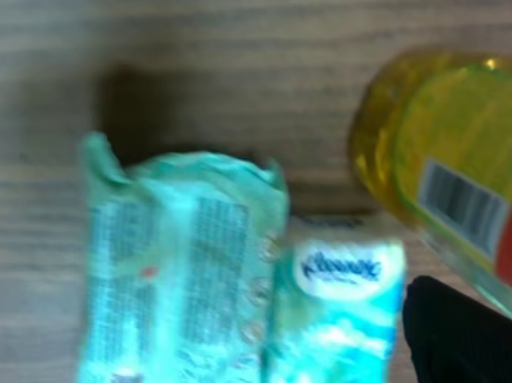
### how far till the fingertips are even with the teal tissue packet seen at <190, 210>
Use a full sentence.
The remaining forward travel before the fingers are even with the teal tissue packet seen at <190, 210> is 4.7 centimeters.

